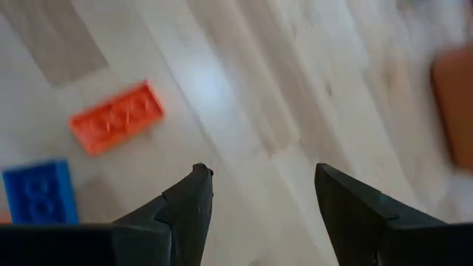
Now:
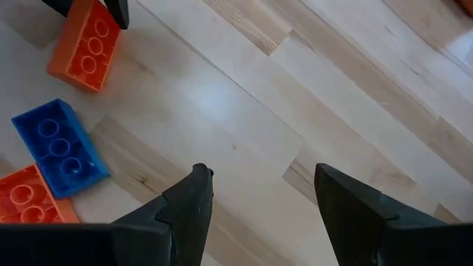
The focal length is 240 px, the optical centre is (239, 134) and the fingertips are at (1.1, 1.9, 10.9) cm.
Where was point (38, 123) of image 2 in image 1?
[28, 178]
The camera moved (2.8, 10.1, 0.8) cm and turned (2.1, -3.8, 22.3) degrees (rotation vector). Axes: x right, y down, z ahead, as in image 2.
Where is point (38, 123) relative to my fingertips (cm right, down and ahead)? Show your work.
In image 1: (28, 178)
Lens distortion: small
Without the rotation = (28, 178) rotated by (-2.1, 3.8, -22.3) degrees = (84, 256)
Shift in y = 256 - 123 = 133 px
Pixels from centre = 256 - 134 = 122 px
Depth = (focal length * move down - pixels from centre * move ahead) / shift = (240 * 10.1 - 122 * 0.8) / 133 = (2424 - 97.6) / 133 = 2326.4 / 133 = 17.5 cm
Right of the camera ≈ -14.9 cm
Down from the camera ≈ -0.8 cm
From the fingertips = (right, down, depth) - fingertips = (-14.9, -0.8, 17.5) - (1.1, 1.9, 10.9) = (-16.0, -2.7, 6.6) cm
Would closing now pinch that exact spot? no
